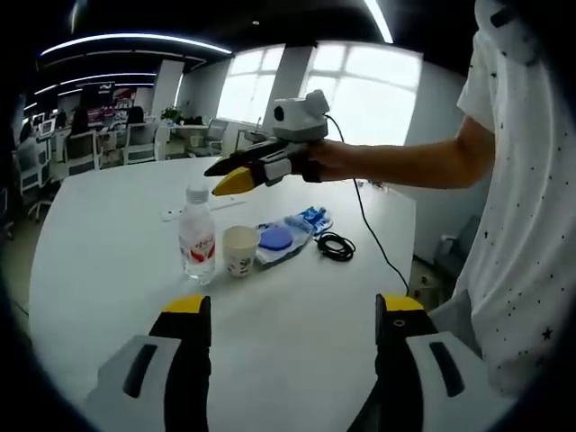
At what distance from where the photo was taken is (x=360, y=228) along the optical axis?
686 mm

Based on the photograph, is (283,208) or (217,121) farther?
(217,121)

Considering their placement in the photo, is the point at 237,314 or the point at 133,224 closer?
the point at 237,314

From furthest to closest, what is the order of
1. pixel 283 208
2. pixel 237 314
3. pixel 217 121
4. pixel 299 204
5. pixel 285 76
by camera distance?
pixel 217 121, pixel 285 76, pixel 299 204, pixel 283 208, pixel 237 314

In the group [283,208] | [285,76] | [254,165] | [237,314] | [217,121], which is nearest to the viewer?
[254,165]

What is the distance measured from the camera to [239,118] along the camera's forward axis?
358.0cm

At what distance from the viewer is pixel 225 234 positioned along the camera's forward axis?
12.65 inches

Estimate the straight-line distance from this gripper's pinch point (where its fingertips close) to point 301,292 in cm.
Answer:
24.7

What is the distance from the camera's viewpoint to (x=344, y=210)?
0.81m

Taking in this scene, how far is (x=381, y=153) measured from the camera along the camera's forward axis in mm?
245

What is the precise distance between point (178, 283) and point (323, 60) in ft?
10.94

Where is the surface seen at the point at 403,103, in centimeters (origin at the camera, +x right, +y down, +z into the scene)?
(141.7, -141.5, 182.9)

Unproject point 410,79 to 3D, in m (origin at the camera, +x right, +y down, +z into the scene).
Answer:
(1.536, -1.758, 1.644)

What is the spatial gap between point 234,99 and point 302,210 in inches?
161.24

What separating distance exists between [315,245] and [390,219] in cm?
57.3

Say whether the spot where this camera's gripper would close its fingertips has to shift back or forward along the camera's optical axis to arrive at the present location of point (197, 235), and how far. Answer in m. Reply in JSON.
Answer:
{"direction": "forward", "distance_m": 0.119}

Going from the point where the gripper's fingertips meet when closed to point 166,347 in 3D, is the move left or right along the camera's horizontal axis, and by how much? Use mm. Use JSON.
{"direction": "left", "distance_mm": 49}

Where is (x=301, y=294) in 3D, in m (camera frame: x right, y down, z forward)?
(0.016, 0.156, 0.342)

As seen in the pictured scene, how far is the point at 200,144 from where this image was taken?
2.94 meters

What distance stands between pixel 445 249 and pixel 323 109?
201.3 cm

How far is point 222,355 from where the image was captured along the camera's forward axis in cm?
19.4

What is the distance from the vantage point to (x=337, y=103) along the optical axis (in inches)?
93.50

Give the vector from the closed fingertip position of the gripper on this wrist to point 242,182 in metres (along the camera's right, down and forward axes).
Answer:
(-0.056, -0.087, 0.084)

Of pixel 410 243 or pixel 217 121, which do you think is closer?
pixel 410 243

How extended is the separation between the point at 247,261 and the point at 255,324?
0.371ft

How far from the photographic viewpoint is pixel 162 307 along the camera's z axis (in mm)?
221

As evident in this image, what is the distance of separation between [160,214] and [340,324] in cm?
50.9
